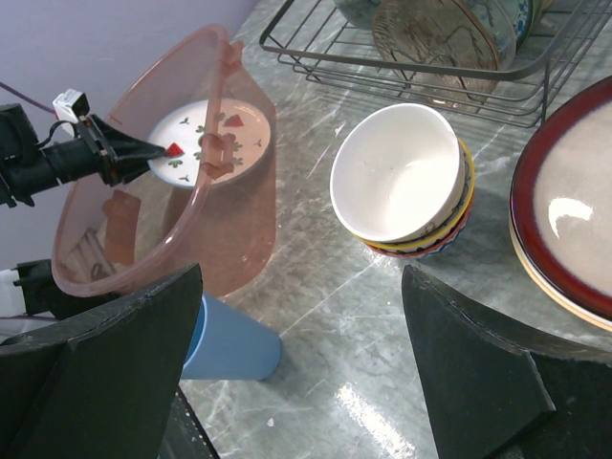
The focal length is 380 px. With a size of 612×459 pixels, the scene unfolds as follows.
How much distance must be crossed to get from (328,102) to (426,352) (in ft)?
1.705

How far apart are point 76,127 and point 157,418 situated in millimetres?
578

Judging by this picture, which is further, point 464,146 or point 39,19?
point 39,19

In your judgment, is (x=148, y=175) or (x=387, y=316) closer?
(x=387, y=316)

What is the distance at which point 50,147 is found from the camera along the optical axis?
52.8cm

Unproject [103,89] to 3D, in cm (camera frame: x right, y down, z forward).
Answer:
(-45.2, -29.8, 80.4)

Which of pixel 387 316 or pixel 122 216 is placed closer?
pixel 387 316

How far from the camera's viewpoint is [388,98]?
0.511 metres

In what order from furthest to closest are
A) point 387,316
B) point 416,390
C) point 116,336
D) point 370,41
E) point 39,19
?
1. point 39,19
2. point 370,41
3. point 387,316
4. point 416,390
5. point 116,336

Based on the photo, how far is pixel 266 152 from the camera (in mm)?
572

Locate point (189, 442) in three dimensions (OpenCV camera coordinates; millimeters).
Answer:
(-148, 259, 449)

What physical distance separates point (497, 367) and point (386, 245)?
0.245 m

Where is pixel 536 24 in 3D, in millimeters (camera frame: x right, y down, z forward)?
(248, -225, 411)

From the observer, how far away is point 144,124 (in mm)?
684

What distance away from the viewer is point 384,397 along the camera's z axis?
347mm

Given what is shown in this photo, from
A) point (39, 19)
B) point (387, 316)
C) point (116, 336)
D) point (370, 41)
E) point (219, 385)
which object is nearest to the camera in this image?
point (116, 336)

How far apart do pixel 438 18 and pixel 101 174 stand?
495 millimetres

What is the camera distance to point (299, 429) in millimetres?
380

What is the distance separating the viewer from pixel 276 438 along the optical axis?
390 millimetres

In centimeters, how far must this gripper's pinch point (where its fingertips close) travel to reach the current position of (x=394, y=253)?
20.6

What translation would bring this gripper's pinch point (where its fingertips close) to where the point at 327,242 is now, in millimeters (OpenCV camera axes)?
(23, 0, 315)

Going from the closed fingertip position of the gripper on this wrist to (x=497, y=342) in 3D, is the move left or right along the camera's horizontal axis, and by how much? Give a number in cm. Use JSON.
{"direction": "right", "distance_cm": 4.2}

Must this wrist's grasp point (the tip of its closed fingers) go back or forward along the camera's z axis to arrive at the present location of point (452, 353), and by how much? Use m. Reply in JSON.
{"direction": "back", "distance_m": 0.055}

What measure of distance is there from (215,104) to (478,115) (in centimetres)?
29.8

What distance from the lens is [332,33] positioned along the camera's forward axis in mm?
652

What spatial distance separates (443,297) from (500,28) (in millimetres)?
347

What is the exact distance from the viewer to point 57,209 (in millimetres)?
834
